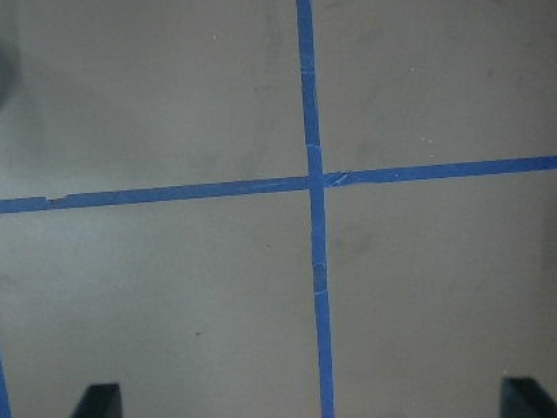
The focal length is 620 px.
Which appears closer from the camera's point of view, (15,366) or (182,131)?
(182,131)

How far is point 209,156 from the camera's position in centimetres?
42.8

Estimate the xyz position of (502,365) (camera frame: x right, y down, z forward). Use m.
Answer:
(0.169, 0.118, 0.484)

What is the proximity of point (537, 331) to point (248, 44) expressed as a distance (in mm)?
301

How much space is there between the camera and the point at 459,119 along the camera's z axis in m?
0.43

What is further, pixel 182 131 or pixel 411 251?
pixel 411 251

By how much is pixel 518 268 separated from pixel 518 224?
0.03 m

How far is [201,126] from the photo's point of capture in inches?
16.64

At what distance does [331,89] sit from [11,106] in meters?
0.22

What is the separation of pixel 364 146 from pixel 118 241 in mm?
186

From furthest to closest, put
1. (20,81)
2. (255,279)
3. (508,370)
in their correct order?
(508,370)
(255,279)
(20,81)

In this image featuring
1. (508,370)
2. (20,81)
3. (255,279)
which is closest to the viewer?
(20,81)

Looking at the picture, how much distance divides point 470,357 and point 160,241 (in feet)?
0.81

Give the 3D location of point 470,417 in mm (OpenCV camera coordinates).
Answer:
(148, 160, 495)

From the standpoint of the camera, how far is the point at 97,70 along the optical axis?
0.41 metres

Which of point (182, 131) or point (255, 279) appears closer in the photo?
point (182, 131)

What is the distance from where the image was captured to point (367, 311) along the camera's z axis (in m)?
0.47

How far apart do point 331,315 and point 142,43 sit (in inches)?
9.28

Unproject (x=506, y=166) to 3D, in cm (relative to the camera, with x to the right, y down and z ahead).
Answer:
(16.0, -3.0, 44.2)

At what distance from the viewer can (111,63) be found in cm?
40.8

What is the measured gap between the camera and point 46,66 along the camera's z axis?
1.334ft

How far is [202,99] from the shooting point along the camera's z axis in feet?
1.37

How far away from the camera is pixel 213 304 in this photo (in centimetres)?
45.9
